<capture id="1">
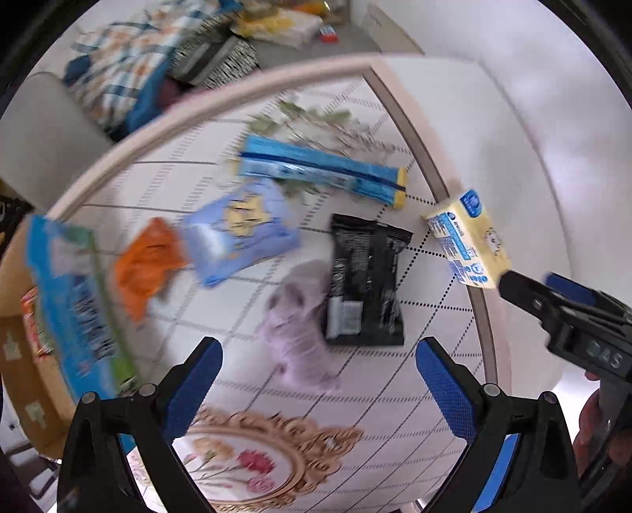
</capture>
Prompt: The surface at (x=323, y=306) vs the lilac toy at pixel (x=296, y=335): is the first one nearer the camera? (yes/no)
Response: no

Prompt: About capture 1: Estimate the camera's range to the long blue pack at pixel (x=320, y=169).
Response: 21.5 centimeters

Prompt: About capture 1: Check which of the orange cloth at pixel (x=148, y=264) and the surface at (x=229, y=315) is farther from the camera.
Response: the surface at (x=229, y=315)

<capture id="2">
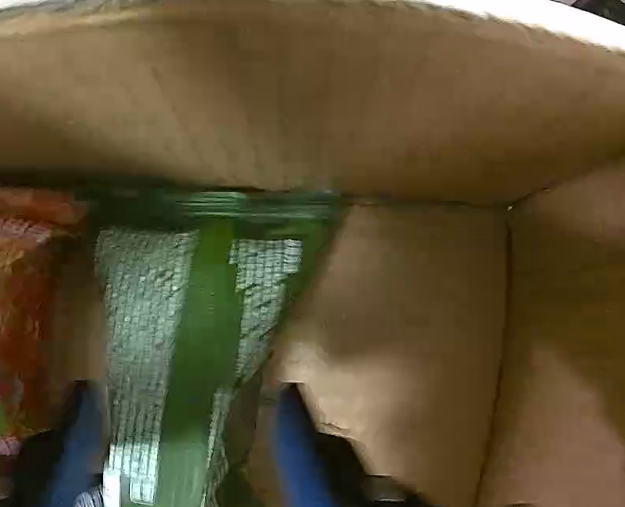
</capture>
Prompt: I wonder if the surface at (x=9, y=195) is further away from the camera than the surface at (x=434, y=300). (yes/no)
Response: no

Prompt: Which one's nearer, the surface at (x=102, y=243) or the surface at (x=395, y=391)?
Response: the surface at (x=102, y=243)

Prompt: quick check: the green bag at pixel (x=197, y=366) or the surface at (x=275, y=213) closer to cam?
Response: the green bag at pixel (x=197, y=366)

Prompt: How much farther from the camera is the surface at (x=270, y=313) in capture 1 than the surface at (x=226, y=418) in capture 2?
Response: 10.3 centimeters

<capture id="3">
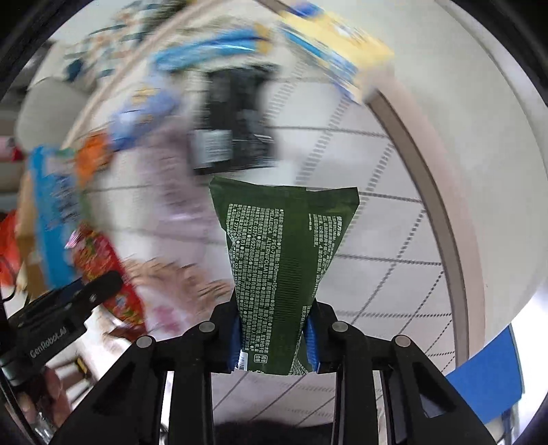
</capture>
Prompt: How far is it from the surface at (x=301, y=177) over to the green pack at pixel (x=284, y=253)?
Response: 7.4 centimeters

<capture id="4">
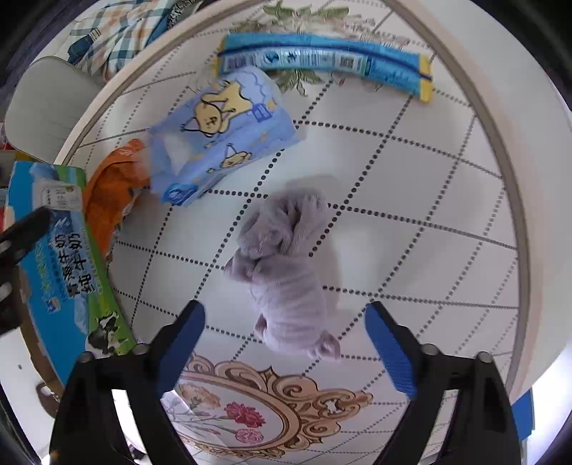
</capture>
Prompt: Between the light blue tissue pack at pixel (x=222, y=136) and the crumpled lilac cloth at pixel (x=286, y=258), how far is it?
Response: 8.1 centimeters

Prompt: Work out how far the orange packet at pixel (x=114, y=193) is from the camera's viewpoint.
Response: 12.3 centimeters

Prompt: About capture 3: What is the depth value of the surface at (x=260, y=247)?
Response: 8.1 centimeters

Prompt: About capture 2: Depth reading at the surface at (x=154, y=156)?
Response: 12.4 centimeters

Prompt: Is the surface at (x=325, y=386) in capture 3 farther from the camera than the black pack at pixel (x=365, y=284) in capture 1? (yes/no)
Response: no

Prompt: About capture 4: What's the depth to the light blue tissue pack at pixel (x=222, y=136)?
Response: 11.7 centimeters

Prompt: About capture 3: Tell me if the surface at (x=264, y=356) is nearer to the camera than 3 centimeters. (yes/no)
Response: no

